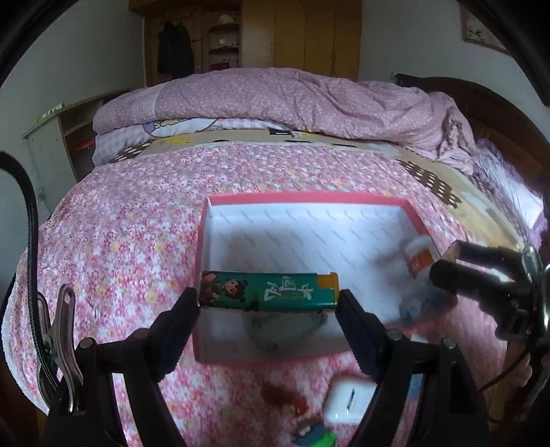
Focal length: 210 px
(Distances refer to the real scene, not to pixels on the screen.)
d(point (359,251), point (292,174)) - 8.0 inches
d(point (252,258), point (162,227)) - 4.6 inches
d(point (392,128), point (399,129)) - 1.2 inches
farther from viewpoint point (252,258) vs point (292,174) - point (292,174)
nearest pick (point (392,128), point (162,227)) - point (162,227)
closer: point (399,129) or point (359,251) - point (359,251)
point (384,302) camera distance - 7.6 inches
